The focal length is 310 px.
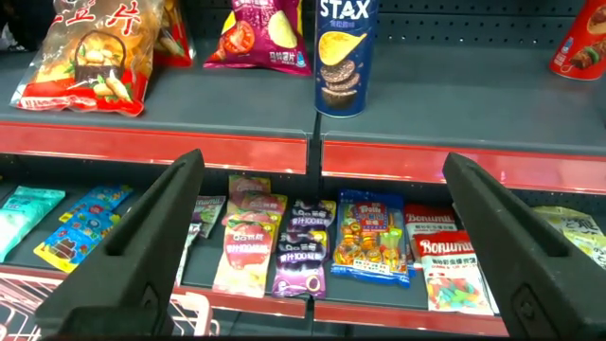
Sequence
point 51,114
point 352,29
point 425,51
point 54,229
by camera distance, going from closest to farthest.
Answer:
point 352,29 → point 51,114 → point 425,51 → point 54,229

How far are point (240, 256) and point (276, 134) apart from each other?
1.329 ft

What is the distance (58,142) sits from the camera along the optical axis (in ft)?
1.299

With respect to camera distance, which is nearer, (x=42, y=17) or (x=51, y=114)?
(x=51, y=114)

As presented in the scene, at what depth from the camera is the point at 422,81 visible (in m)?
0.459

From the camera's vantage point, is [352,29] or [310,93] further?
[310,93]

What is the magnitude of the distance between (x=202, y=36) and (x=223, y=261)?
1.499 ft

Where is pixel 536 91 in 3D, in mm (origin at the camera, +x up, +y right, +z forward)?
(115, 320, 434)

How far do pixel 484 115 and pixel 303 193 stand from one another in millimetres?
492

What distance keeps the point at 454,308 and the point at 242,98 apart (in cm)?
56.3

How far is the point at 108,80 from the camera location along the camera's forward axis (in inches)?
15.11

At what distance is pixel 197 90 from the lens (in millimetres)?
437

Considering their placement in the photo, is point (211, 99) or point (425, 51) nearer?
point (211, 99)

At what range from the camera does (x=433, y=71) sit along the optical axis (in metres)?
0.485

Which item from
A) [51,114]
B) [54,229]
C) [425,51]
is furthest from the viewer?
[54,229]

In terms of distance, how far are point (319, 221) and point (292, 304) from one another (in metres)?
0.201

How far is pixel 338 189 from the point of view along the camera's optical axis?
31.70 inches

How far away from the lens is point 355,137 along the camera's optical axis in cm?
34.6

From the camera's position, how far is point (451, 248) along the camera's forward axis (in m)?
0.674

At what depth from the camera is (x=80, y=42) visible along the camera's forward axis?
15.71 inches

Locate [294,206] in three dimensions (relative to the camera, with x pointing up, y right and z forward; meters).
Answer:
(-0.078, -0.024, 0.778)

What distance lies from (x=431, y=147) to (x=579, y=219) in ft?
2.296

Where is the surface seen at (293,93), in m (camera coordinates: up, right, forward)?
(0.112, -0.016, 0.431)
